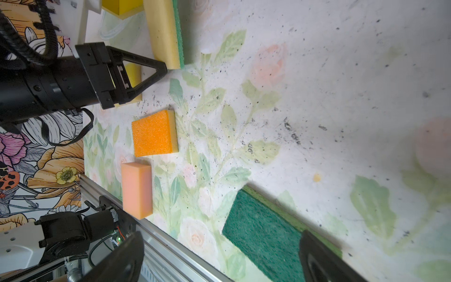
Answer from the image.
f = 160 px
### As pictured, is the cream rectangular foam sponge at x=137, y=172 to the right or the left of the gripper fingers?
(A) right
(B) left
B

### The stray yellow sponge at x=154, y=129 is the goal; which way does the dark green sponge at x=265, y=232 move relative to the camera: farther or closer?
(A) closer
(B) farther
B

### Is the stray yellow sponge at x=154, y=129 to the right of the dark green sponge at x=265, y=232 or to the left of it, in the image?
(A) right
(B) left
B

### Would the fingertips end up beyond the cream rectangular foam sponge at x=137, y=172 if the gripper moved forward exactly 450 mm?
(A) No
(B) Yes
B

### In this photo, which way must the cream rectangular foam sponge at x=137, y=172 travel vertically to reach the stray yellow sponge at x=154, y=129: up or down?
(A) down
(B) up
B

